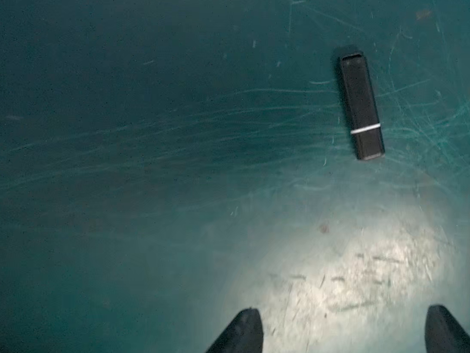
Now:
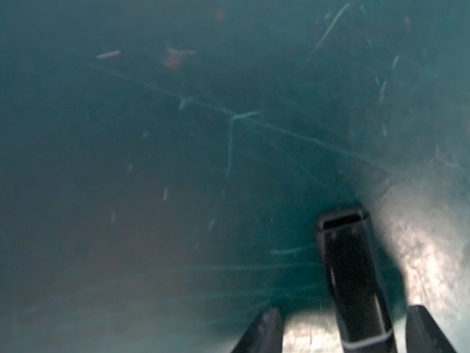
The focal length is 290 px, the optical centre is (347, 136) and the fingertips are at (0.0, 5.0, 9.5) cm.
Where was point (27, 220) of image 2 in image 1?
[177, 55]
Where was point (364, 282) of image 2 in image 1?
[364, 92]
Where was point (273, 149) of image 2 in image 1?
[313, 22]
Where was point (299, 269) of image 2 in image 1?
[326, 94]
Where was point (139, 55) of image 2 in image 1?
out of view
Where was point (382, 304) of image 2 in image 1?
[373, 108]
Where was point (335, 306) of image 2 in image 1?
[345, 114]
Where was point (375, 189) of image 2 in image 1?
[368, 49]
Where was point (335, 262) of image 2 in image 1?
[348, 79]
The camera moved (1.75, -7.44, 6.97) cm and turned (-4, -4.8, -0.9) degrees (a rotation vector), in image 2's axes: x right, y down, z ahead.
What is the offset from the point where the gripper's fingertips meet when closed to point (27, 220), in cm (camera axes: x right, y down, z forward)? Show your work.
In image 1: (177, 55)
Lens distortion: small
Corrected for the turn = (177, 55) rotated by (4, 4.8, 0.9) degrees = (206, 34)
Shift in y = 34 - 220 = -186 px
Pixels from centre = 34 - 136 = -102 px
Depth = (focal length * move down - pixels from centre * move ahead) / shift = (290 * (-7.44) - (-102) * 6.97) / (-186) = (-2157.6 - (-710.94)) / (-186) = -1446.66 / (-186) = 7.8 cm
Right of the camera: about -8.7 cm
Down from the camera: about 2.1 cm
Offset = (right, down, depth) - fingertips = (-8.7, 2.1, 7.8) - (0.0, 5.0, 9.5) = (-8.7, -2.9, -1.7) cm
Between the fingers? no
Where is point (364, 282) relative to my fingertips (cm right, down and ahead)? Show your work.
In image 1: (364, 92)
Lens distortion: small
Corrected for the turn = (364, 92) rotated by (4, 4.8, 0.9) degrees = (390, 71)
Shift in y = 71 - 282 = -211 px
Pixels from centre = 71 - 136 = -65 px
Depth = (focal length * move down - pixels from centre * move ahead) / shift = (290 * (-7.44) - (-65) * 6.97) / (-211) = (-2157.6 - (-453.05)) / (-211) = -1704.55 / (-211) = 8.1 cm
Right of the camera: about 0.5 cm
Down from the camera: about 3.8 cm
Offset = (right, down, depth) - fingertips = (0.5, 3.8, 8.1) - (0.0, 5.0, 9.5) = (0.5, -1.2, -1.4) cm
Between the fingers? maybe
